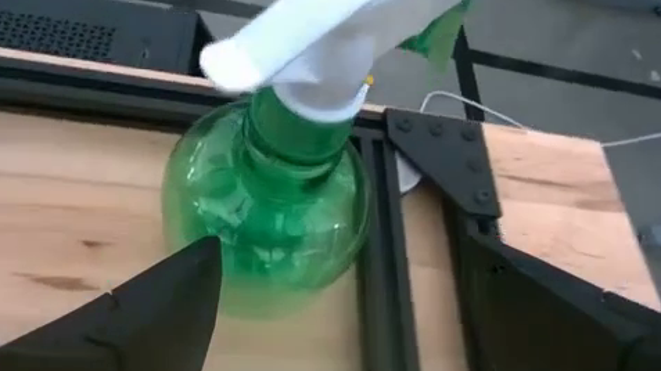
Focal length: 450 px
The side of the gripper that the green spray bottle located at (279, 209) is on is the left.
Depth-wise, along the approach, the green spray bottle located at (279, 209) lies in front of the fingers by 1.9 inches.
